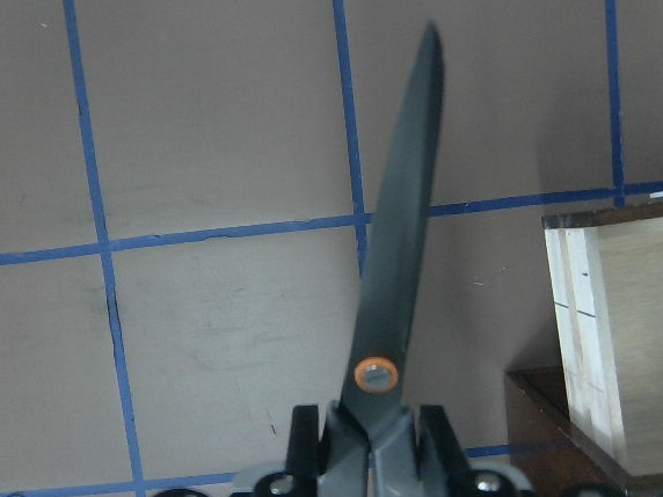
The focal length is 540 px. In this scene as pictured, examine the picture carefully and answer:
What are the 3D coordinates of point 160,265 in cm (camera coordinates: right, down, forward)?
(-16.2, 1.6, 50.8)

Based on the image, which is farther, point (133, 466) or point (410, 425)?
point (133, 466)

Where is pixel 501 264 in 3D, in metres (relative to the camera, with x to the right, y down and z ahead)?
(0.160, 0.015, 0.506)

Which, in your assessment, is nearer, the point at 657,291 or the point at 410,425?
the point at 410,425

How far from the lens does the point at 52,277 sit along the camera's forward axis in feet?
1.67

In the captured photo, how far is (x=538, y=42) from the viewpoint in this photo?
48.4cm

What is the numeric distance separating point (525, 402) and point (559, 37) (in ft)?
1.07

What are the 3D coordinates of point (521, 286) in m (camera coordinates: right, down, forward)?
(0.179, 0.036, 0.508)

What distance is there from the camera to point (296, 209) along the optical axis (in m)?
0.50

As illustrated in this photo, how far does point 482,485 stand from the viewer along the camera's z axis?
11.2 centimetres

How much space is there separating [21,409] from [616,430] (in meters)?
0.52

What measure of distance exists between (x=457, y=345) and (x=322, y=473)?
1.302 feet

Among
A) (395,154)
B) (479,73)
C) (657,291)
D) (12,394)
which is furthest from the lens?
(12,394)

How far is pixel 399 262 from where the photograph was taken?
12.6cm

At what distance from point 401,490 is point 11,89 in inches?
20.24

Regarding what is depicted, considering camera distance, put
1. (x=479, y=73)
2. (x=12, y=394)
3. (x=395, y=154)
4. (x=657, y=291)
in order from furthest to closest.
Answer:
1. (x=12, y=394)
2. (x=479, y=73)
3. (x=657, y=291)
4. (x=395, y=154)

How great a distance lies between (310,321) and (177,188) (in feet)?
0.58

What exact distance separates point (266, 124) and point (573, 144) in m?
0.28

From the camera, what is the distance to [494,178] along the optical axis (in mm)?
497

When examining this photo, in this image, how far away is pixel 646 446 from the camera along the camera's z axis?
388 millimetres

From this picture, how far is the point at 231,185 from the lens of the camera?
0.50 metres

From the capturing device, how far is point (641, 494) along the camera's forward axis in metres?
0.31

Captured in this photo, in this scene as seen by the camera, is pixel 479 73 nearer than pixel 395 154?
No
